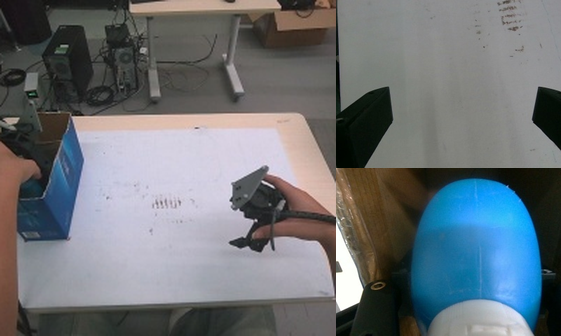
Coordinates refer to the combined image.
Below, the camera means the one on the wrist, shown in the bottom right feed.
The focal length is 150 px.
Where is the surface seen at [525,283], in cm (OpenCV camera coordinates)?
(3.4, 1.4, 6.6)

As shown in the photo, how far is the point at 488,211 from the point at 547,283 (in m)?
0.048

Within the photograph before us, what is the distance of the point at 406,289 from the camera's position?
7.9cm

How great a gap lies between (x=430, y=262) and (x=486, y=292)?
0.027m

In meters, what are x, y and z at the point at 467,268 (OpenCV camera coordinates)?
(0.008, 0.007, 0.064)

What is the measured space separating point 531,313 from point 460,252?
0.042m

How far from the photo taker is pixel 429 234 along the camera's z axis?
0.071 meters

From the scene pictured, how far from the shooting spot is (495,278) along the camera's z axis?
63 millimetres

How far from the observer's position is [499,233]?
0.066 metres

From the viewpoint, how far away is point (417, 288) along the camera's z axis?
0.232ft

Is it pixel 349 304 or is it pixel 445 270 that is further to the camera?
pixel 349 304

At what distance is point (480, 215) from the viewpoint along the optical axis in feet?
0.220

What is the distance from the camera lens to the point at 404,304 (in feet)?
0.267

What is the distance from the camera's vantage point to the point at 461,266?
65 mm

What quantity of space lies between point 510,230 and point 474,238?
0.017 meters

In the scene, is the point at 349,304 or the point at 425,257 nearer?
the point at 425,257
